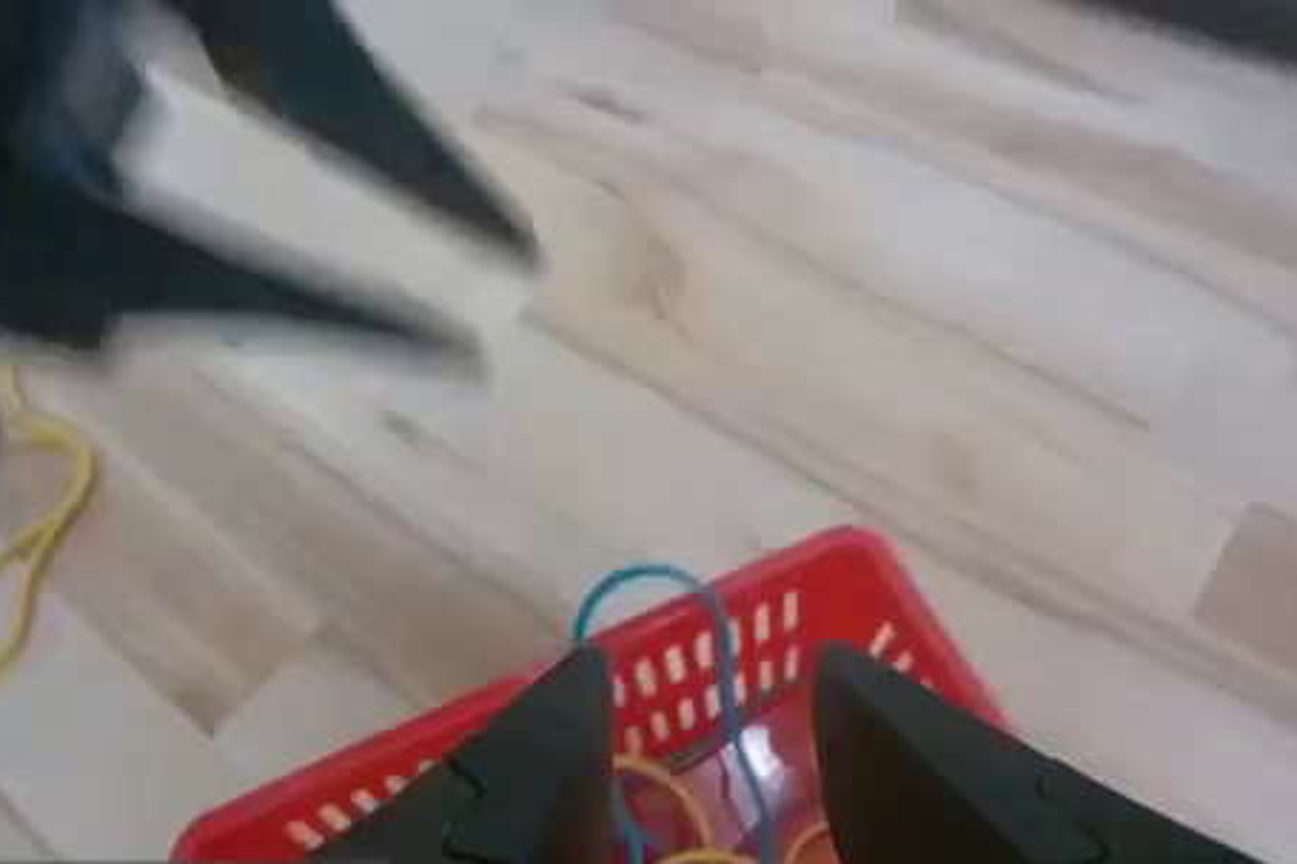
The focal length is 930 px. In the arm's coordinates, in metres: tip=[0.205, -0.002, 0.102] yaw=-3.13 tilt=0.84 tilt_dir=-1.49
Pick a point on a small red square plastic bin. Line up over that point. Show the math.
Small red square plastic bin: pixel (825, 594)
Going straight down, the gripper lands at: (715, 839)
Offset right in the picture ≈ 0.026 m
Offset up in the picture ≈ 0.045 m
Picture right, in the arm's axes = (cos(yaw), sin(yaw)) = (cos(-3.13), sin(-3.13)) = (-1.000, -0.012)
Picture up, in the arm's axes = (-sin(yaw), cos(yaw)) = (0.012, -1.000)
Move = offset right × picture right + offset up × picture up = 0.026 × (-1.000, -0.012) + 0.045 × (0.012, -1.000) = (-0.025, -0.045) m
New position = tip + move = (0.205, -0.002) + (-0.025, -0.045) = (0.180, -0.047) m
Length of the move = √((-0.025)² + (-0.045)²) = 0.051 m
Lined up to begin with (within 0.02 m)? 0.051 ≥ 0.02, so no
